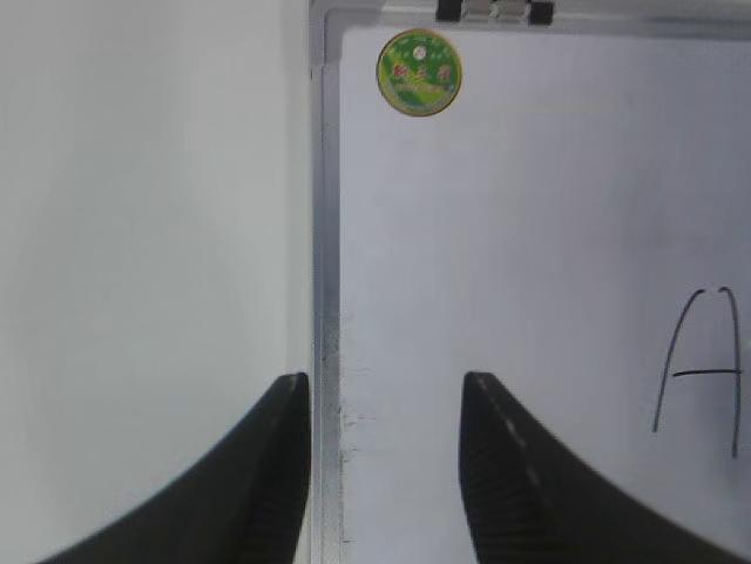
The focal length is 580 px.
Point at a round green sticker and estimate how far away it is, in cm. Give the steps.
Position in the image: (418, 71)
Endpoints: (419, 29), (419, 115)
Apparent span = 115 - 29 = 86 px
True span ~ 5.4 cm
Depth = focal length * true span / apparent span = 580 * 5.4 / 86 = 36.4 cm
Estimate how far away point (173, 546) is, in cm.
6.3
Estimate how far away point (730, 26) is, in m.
0.390
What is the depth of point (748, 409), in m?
0.383
